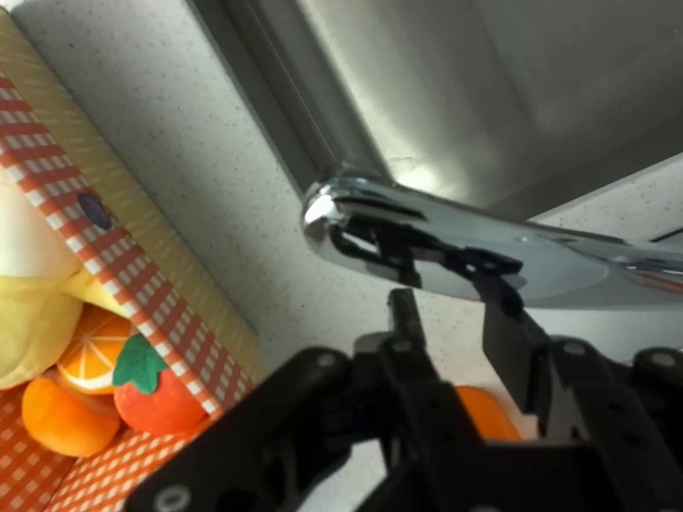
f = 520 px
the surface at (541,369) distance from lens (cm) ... 12.9
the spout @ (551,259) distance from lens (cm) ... 15.0
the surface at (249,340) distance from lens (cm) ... 29.9
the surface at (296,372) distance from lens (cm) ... 11.5
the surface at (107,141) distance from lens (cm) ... 28.9
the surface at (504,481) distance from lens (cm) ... 7.8
